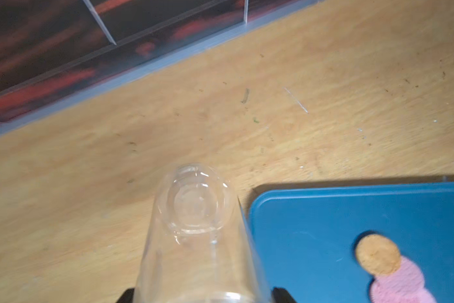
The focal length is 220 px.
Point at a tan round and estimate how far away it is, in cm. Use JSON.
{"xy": [378, 254], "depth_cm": 24.3}
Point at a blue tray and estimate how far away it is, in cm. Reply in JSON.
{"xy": [443, 220], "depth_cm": 24.9}
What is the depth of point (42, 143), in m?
0.359
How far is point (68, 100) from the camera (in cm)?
37.4
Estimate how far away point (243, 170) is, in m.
0.299
